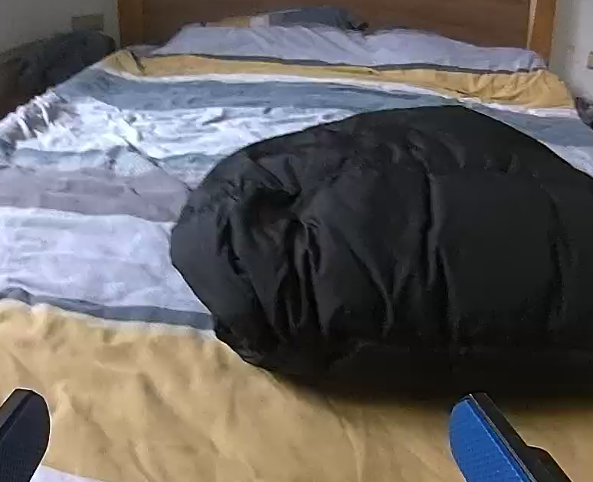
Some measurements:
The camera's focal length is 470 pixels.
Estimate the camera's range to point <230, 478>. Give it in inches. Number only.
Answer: 12.2
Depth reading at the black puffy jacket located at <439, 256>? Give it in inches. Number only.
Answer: 13.8
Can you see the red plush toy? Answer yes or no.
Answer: no
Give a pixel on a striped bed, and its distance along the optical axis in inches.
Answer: <102, 409>, 13.6in
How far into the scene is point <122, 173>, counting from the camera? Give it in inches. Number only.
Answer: 29.3
